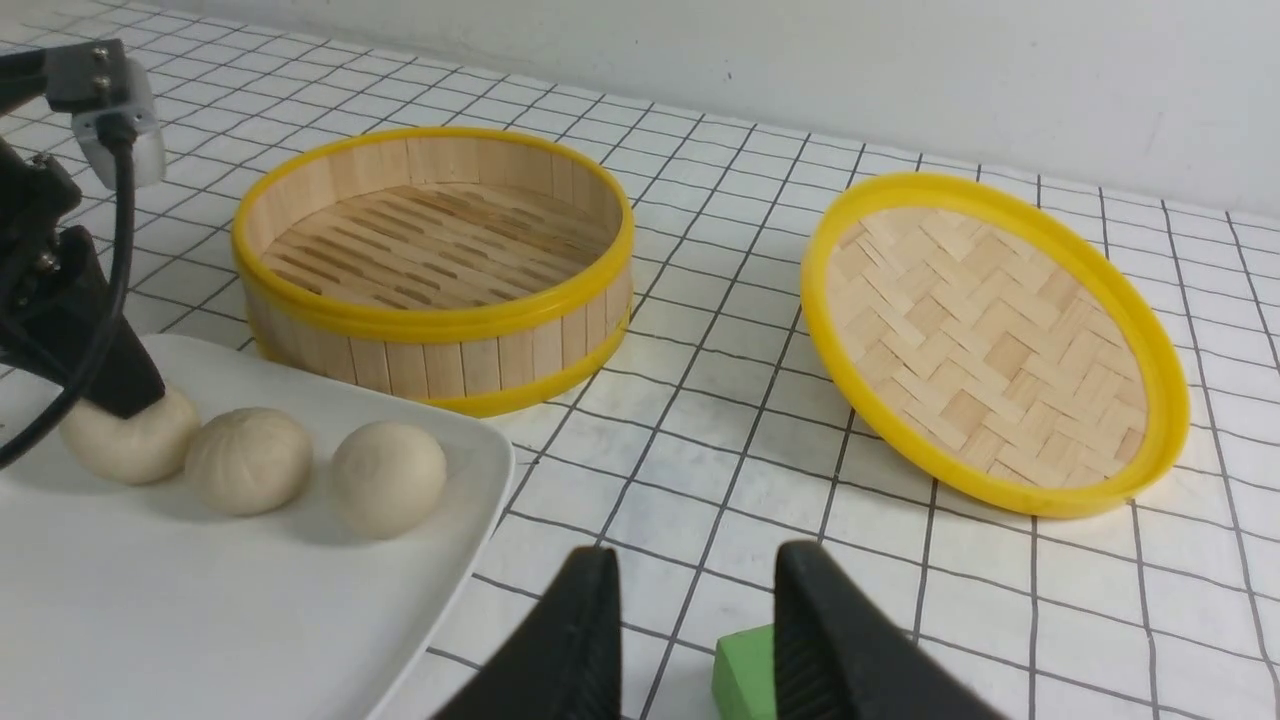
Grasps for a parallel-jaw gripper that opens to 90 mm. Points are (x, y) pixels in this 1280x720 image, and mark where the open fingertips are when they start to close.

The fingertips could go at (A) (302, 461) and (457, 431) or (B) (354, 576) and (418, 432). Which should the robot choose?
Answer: B

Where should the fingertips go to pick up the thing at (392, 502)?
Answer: [[307, 516], [471, 482]]

